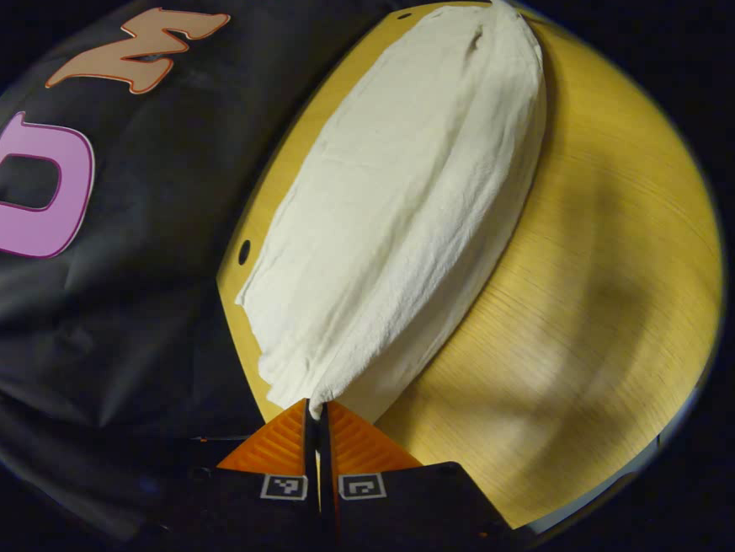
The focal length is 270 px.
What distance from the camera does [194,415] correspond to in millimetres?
512

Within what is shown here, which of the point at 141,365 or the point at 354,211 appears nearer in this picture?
the point at 354,211

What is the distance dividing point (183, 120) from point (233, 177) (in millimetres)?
177

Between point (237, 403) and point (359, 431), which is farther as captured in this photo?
point (237, 403)

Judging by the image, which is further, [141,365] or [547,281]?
[141,365]

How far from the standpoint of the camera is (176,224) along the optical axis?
403 mm

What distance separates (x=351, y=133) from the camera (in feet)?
1.025

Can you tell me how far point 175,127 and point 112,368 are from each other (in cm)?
60.5

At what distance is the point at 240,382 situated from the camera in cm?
63.3

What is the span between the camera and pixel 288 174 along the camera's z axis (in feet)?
1.489

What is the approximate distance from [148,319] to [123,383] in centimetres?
20.0

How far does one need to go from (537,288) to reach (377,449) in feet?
0.449

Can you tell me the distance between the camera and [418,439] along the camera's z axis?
0.540 ft

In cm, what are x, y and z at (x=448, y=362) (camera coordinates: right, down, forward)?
(5.8, 6.6, 17.3)

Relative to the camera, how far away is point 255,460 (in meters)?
0.069

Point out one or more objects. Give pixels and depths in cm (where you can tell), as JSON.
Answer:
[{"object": "black cloth wall", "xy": [119, 276], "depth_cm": 34.8}, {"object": "wooden table", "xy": [608, 318]}]

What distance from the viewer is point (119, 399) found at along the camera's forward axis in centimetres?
36.4

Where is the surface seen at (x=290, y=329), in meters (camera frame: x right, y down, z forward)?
(-0.079, 0.064, 0.268)
